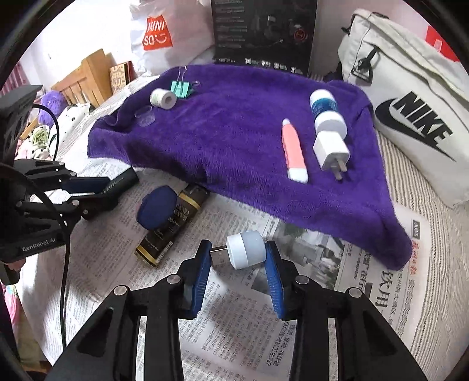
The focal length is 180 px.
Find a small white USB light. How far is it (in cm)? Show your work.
Location: (244, 249)
Edge pixels: (233, 234), (242, 268)
Size in the image = √((242 - 233)² + (268 - 234)²) = 35 px
True size ≈ 2.2 cm
Depth = focal length · true size / size in the image = 180 · 2.2 / 35 = 11.3 cm
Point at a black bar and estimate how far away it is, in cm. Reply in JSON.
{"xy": [120, 183], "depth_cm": 15.5}
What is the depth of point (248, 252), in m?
0.10
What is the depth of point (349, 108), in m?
0.19
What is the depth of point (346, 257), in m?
0.12
